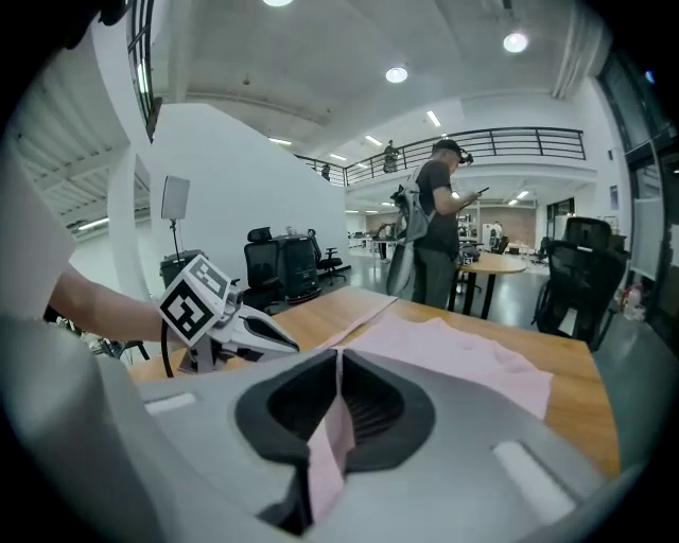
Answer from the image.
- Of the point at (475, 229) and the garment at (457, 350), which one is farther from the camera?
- The point at (475, 229) is further away.
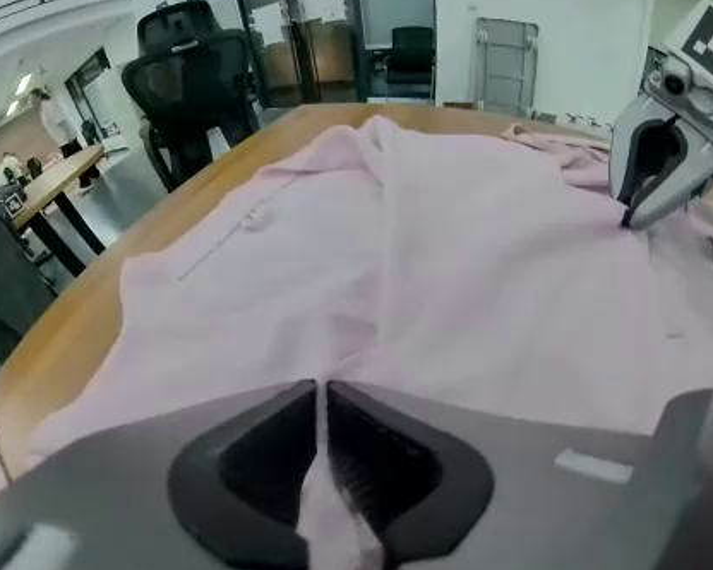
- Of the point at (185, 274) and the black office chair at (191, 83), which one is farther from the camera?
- The black office chair at (191, 83) is further away.
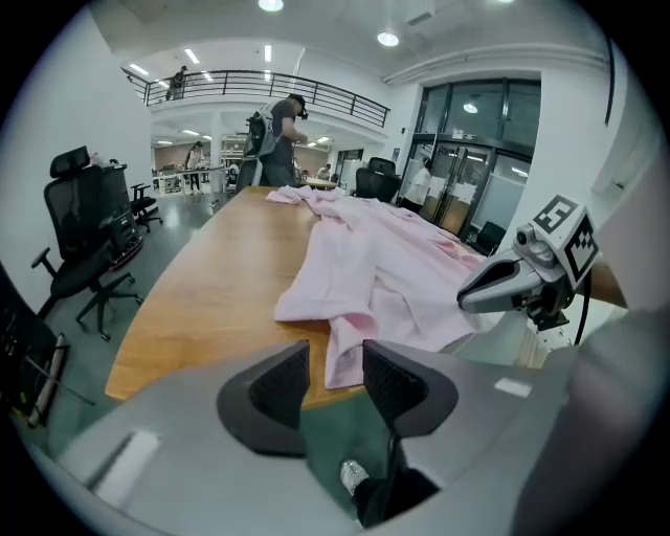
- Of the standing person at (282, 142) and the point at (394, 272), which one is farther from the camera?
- The standing person at (282, 142) is further away.
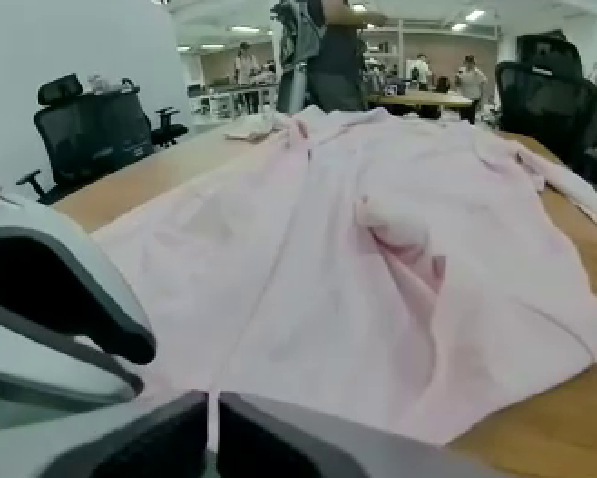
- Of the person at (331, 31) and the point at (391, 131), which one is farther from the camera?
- The person at (331, 31) is further away.
